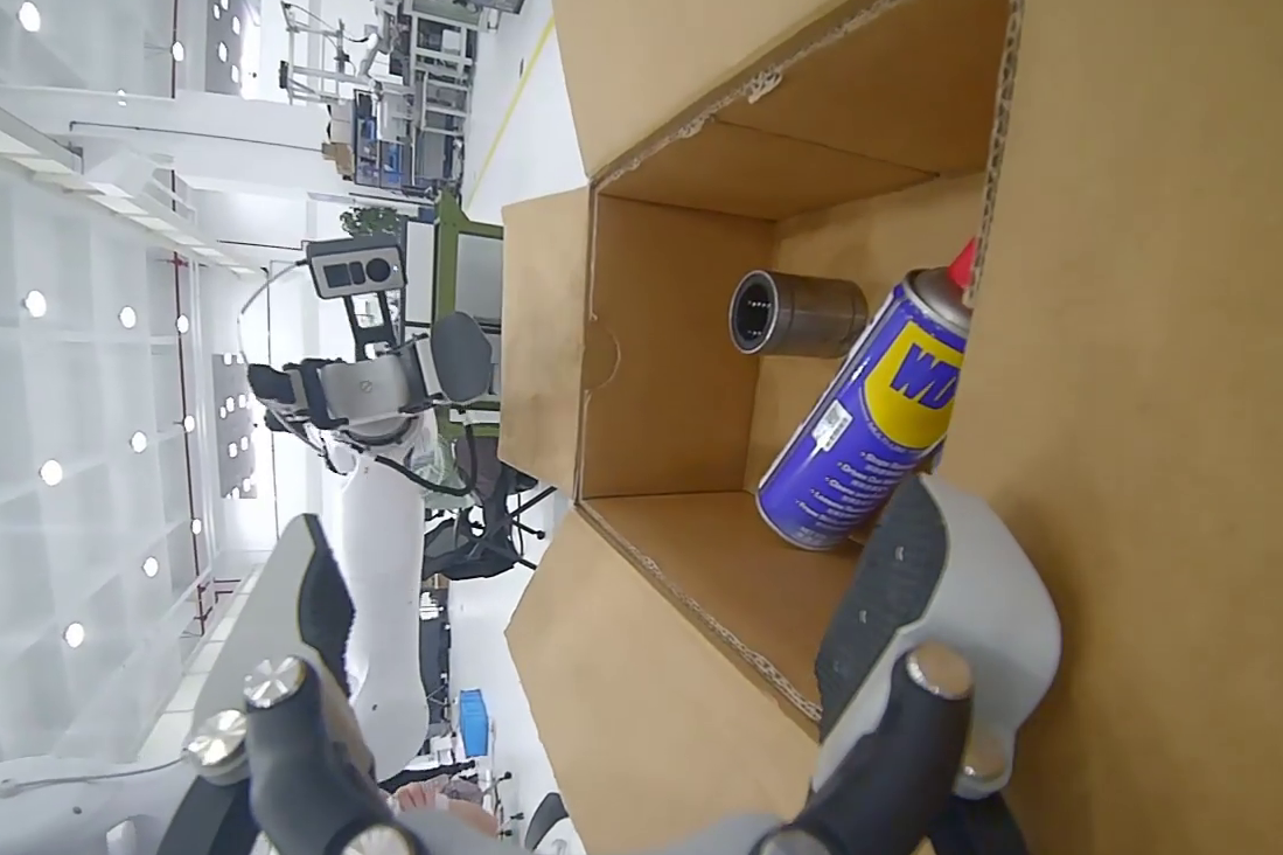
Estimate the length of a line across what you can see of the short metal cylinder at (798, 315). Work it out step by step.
Actual size ≈ 4.9 cm
Endpoints: (794, 357), (803, 275)
Size in pixels = √((803 - 794)² + (357 - 275)²) = 82 px
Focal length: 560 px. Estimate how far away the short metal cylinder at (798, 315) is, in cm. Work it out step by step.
Distance from the camera = focal length × actual size / size in pixels = 560 × 4.9 / 82 = 33.5 cm
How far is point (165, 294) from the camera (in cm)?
592.5
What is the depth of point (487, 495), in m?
2.658
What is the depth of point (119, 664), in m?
5.081
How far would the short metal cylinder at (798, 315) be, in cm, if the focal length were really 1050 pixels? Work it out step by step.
Distance from the camera = focal length × actual size / size in pixels = 1050 × 4.9 / 82 = 62.7 cm
